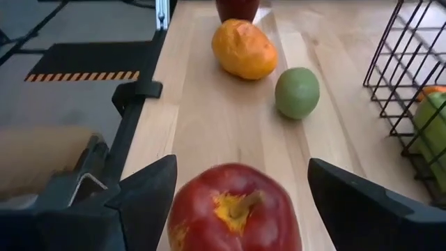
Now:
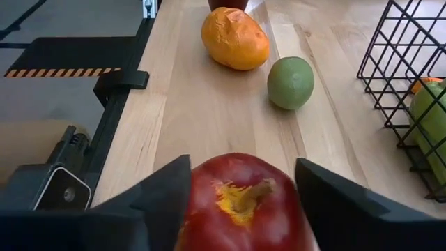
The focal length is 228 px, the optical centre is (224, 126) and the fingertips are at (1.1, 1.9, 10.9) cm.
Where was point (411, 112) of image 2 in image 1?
[415, 121]
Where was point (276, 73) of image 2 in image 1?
[283, 84]
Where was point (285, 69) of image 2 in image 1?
[292, 80]
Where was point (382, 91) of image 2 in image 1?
[388, 99]
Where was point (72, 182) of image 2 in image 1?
[97, 187]
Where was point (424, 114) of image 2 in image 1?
[427, 124]
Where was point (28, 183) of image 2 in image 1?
[61, 188]
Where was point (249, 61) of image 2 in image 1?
[257, 71]
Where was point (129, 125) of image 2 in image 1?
[145, 133]
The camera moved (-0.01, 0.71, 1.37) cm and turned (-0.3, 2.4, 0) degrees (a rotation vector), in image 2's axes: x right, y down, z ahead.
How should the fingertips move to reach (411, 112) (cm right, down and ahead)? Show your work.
Same point in image 1: (415, 121)
Lens distortion: small
With the camera's turn undone = (415, 121) rotated by (0.3, -2.4, 0) degrees = (399, 120)
Parallax in x = 399 - 411 = -12 px
Pixels from centre = 399 - 224 = 175 px
Depth = (focal length * move right - pixels from centre * move ahead) / parallax = (228 * (-0.01) - 175 * 1.37) / (-12) = (-2.28 - 239.75) / (-12) = -242.03 / (-12) = 20.2 cm
Right of the camera ≈ 16.8 cm
Down from the camera ≈ -1.3 cm
From the fingertips = (right, down, depth) - fingertips = (16.8, -1.3, 20.2) - (1.1, 1.9, 10.9) = (15.7, -3.2, 9.3) cm
Would closing now pinch that exact spot? no
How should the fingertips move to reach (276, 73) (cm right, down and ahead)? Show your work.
Same point in image 1: (283, 84)
Lens distortion: small
With the camera's turn undone = (283, 84) rotated by (0.3, -2.4, 0) degrees = (273, 83)
Parallax in y = 83 - 73 = 10 px
Pixels from centre = 83 - 126 = -43 px
Depth = (focal length * move down - pixels from centre * move ahead) / parallax = (228 * 0.71 - (-43) * 1.37) / 10 = (161.88 - (-58.91)) / 10 = 220.79 / 10 = 22.1 cm
Right of the camera = (x - centre x) * depth / focal length = (276 - 224) * 22.1 / 228 = 5.0 cm
Down from the camera = (y - centre y) * depth / focal length = (73 - 126) * 22.1 / 228 = -5.1 cm
From the fingertips = (right, down, depth) - fingertips = (5.0, -5.1, 22.1) - (1.1, 1.9, 10.9) = (3.9, -7.0, 11.2) cm
Would closing now pinch that exact spot? no
